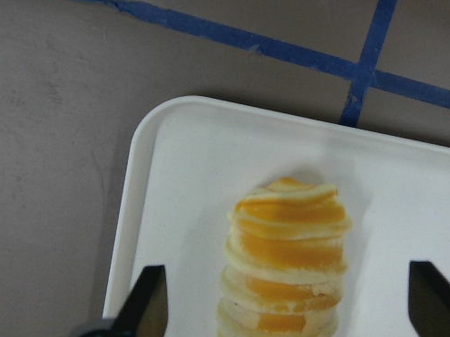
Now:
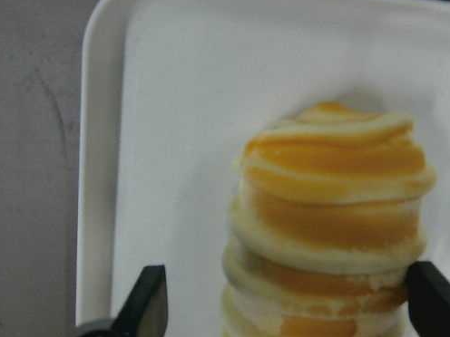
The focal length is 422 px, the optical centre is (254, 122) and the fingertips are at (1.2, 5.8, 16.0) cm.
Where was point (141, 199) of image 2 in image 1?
[157, 241]
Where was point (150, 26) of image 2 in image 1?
[172, 130]
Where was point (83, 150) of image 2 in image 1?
[122, 209]
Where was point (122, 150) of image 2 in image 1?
[146, 209]
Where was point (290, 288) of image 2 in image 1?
[263, 294]
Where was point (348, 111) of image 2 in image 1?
[298, 184]
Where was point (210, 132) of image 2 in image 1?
[208, 197]
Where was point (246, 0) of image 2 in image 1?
[236, 118]
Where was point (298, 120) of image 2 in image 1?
[267, 189]
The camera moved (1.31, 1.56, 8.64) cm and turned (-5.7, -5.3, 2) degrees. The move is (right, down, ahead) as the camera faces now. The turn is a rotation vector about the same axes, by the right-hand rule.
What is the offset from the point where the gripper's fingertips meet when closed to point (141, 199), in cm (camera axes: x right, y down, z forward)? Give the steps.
In image 1: (157, 241)
Lens distortion: small
With the camera's turn undone = (157, 241) rotated by (5.7, 5.3, -2) degrees = (202, 198)
Shift in x = 202 − 141 = 61 px
Pixels from centre = 202 − 254 = -52 px
Depth = (focal length × move right − pixels from centre × move ahead) ÷ shift = (422 × 1.31 − (-52) × 8.64) ÷ 61 = (552.82 − (-449.28)) ÷ 61 = 1002.1 ÷ 61 = 16.4 cm
Right of the camera = (x − centre x) × depth ÷ focal length = (141 − 254) × 16.4 ÷ 422 = -4.4 cm
Down from the camera = (y − centre y) × depth ÷ focal length = (199 − 122) × 16.4 ÷ 422 = 3.0 cm
Offset = (right, down, depth) − fingertips = (-4.4, 3.0, 16.4) − (1.2, 5.8, 16.0) = (-5.6, -2.8, 0.4) cm
Would the fingertips close on that exact spot? no
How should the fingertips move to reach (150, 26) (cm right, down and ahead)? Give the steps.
In image 1: (172, 130)
Lens distortion: small
With the camera's turn undone = (172, 130) rotated by (5.7, 5.3, -2) degrees = (211, 90)
Shift in y = 90 − 26 = 64 px
Pixels from centre = 90 − 122 = -32 px
Depth = (focal length × move down − pixels from centre × move ahead) ÷ shift = (422 × 1.56 − (-32) × 8.64) ÷ 64 = (658.32 − (-276.48)) ÷ 64 = 934.8 ÷ 64 = 14.6 cm
Right of the camera = (x − centre x) × depth ÷ focal length = (150 − 254) × 14.6 ÷ 422 = -3.6 cm
Down from the camera = (y − centre y) × depth ÷ focal length = (26 − 122) × 14.6 ÷ 422 = -3.3 cm
Offset = (right, down, depth) − fingertips = (-3.6, -3.3, 14.6) − (1.2, 5.8, 16.0) = (-4.8, -9.1, -1.4) cm
Would the fingertips close on that exact spot? no
